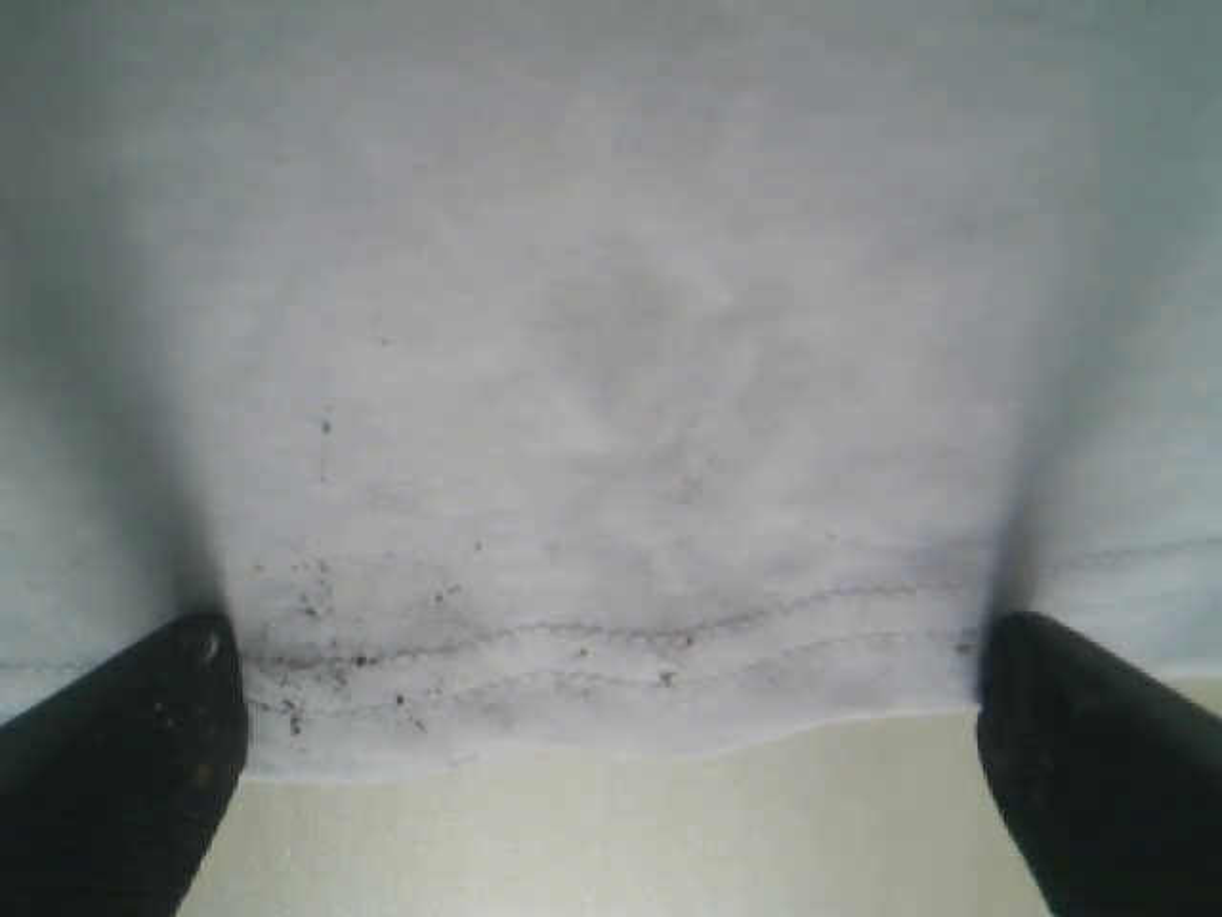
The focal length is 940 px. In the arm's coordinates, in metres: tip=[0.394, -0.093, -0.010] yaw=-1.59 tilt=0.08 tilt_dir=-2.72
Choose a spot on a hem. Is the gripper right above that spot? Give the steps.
Hem: at (613, 650)
Going straight down, the gripper lands at: (620, 689)
Gap right in the picture ≈ -0.001 m
Gap up in the picture ≈ 0.005 m
Picture right, in the arm's axes = (cos(yaw), sin(yaw)) = (cos(-1.59), sin(-1.59)) = (-0.019, -1.000)
Picture up, in the arm's axes = (-sin(yaw), cos(yaw)) = (1.000, -0.019)
Move = gap right × picture right + gap up × picture up = -0.001 × (-0.019, -1.000) + 0.005 × (1.000, -0.019) = (0.005, 0.001) m
Goal = tip + move = (0.394, -0.093) + (0.005, 0.001) = (0.399, -0.092) m
Length of the move = √(0.005² + 0.001²) = 0.005 m
Lined up (within 0.02 m)? 0.005 < 0.02, so yes
